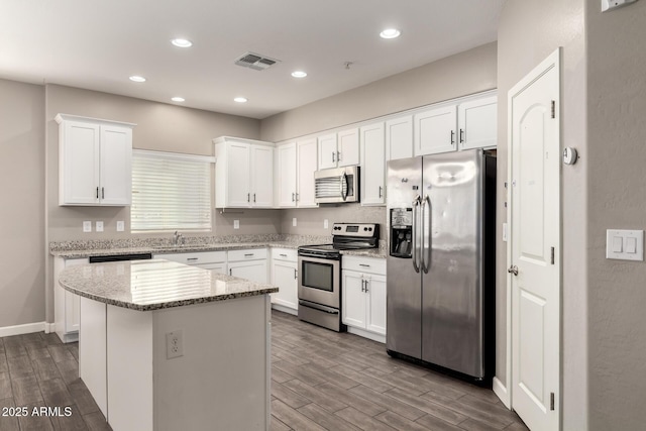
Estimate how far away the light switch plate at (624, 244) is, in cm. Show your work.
Endpoints: (605, 245), (643, 245)
Real size ~ 15.0 cm
Size in pixels = 643 - 605 = 38 px
Focal length ~ 410 px
Depth = focal length * real size / size in pixels = 410 * 15.0 / 38 = 161.8 cm
